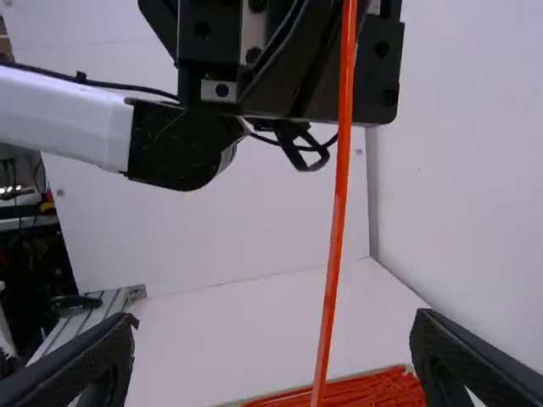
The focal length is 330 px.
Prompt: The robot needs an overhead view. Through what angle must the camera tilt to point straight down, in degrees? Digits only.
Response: 75

